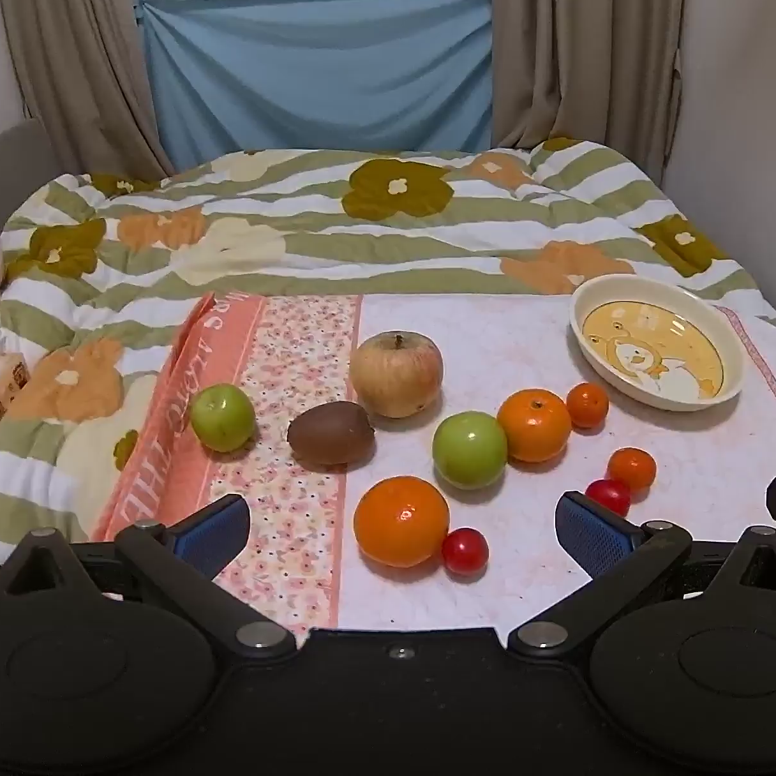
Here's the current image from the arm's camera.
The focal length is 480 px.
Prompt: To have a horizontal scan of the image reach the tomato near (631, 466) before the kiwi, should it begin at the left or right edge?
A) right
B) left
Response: A) right

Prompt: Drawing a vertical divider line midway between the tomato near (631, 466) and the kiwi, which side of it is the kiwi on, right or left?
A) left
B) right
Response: A) left

